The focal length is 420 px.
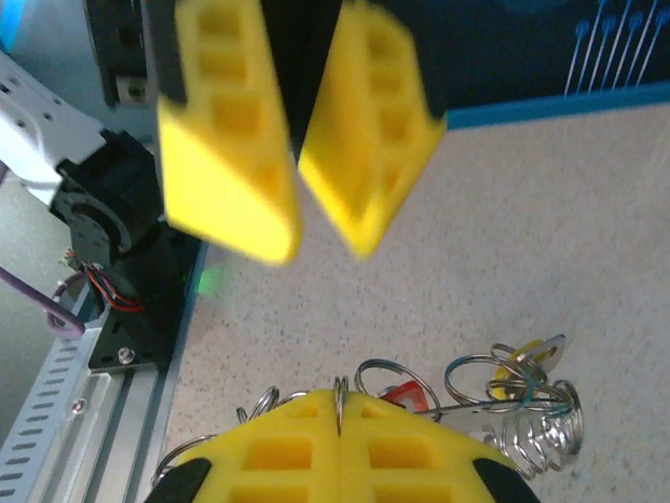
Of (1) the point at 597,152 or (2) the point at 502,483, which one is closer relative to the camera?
(2) the point at 502,483

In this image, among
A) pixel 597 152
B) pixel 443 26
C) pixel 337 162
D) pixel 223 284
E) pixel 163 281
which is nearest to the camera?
pixel 337 162

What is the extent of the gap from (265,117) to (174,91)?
0.02 m

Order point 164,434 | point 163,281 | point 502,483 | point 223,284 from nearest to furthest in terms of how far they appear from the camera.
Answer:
point 502,483
point 164,434
point 163,281
point 223,284

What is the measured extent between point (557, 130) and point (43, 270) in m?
0.67

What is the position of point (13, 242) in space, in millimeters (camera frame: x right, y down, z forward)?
(-400, -11, 519)

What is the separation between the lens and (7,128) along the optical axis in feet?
0.94

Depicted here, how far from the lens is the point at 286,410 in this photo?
8.0cm

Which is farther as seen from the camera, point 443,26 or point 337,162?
point 443,26

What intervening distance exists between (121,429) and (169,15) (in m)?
0.33

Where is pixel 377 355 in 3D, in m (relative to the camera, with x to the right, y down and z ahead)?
(0.034, 0.086, 0.347)

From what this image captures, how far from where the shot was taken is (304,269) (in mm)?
429

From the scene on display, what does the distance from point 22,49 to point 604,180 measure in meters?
0.75

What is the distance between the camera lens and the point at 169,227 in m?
0.43

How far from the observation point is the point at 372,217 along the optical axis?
3.90 inches

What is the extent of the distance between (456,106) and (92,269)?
55.4 centimetres

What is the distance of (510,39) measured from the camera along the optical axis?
0.60 m

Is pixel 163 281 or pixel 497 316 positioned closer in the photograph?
pixel 497 316

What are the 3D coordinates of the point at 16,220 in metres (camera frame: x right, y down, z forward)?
(-0.423, -0.041, 0.555)

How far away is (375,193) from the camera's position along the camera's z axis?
0.322ft

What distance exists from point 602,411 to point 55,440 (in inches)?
16.01

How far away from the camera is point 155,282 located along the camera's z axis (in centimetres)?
38.7

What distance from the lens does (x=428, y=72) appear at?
0.11 m
